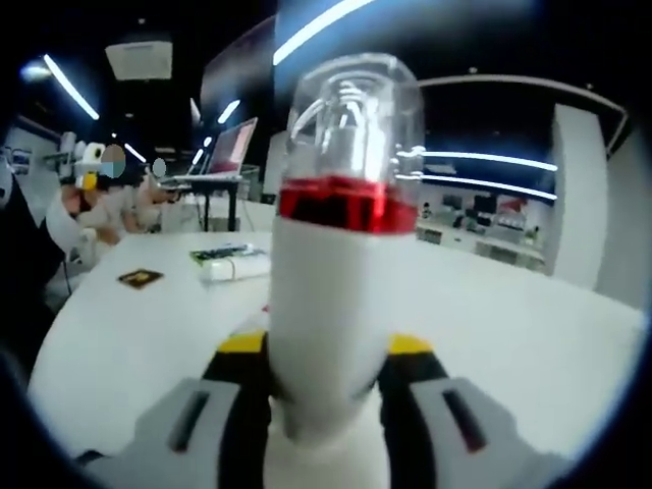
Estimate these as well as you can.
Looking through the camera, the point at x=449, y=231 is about 211 cm away.
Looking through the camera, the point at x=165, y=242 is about 42 cm away.
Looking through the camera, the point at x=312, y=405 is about 7 cm away.
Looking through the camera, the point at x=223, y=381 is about 6 cm away.
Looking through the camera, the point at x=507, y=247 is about 172 cm away.
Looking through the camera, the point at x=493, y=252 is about 218 cm away.
